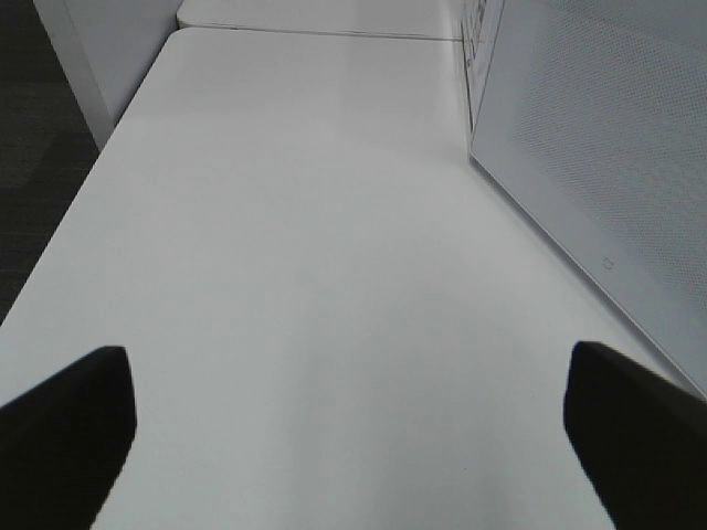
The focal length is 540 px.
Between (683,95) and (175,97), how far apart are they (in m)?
0.466

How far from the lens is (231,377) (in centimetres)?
36.6

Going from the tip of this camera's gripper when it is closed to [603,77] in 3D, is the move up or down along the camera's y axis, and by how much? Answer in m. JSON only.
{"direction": "up", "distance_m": 0.135}

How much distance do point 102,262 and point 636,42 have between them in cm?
40.0

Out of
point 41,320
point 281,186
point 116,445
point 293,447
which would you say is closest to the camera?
point 116,445

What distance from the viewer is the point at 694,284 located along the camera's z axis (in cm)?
33.0

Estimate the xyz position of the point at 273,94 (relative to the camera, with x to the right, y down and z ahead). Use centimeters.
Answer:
(-8.3, -15.6, 58.1)

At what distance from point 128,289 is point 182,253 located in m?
0.049

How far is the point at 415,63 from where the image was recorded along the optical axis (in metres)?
0.619

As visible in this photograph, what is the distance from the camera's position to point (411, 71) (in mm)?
607

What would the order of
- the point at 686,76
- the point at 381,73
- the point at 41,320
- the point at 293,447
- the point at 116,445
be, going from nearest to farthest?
the point at 116,445 < the point at 686,76 < the point at 293,447 < the point at 41,320 < the point at 381,73

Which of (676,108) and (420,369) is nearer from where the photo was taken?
(676,108)

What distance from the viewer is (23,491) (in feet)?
0.269

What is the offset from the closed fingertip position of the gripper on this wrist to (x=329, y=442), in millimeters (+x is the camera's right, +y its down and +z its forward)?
(-13, 92, 216)

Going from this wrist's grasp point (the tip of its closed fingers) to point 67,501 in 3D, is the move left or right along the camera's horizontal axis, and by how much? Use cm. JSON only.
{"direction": "left", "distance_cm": 4.9}

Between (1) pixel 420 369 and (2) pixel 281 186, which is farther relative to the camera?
(2) pixel 281 186

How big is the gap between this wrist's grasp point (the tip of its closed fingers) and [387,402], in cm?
24.6

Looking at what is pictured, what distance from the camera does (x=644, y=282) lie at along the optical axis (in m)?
0.365

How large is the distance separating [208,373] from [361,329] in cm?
10.9

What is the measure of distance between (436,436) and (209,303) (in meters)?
0.188

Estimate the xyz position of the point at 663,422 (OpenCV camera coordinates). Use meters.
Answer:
(0.050, 0.029, 0.089)

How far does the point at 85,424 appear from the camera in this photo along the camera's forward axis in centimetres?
10.0

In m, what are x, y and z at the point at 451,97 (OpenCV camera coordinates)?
(0.105, -0.151, 0.575)

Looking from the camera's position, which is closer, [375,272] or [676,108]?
[676,108]

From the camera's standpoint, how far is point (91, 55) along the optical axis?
0.514 metres

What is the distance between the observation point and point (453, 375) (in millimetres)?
367

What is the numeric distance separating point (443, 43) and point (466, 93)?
0.100 m
